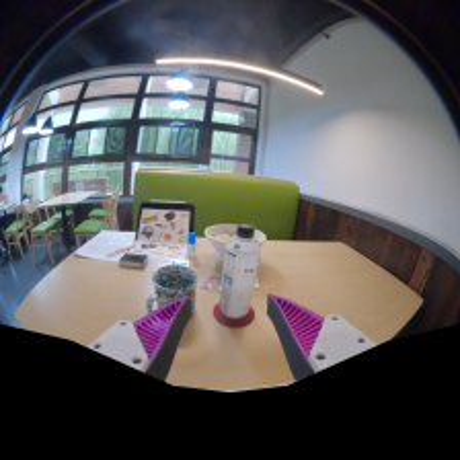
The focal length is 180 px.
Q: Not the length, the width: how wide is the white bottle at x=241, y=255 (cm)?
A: Approximately 5.9 cm.
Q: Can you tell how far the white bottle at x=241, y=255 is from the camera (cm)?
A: Approximately 29.5 cm.
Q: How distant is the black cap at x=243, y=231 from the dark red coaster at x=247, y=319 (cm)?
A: Approximately 18.6 cm.
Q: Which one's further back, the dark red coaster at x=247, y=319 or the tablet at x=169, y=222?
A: The tablet.
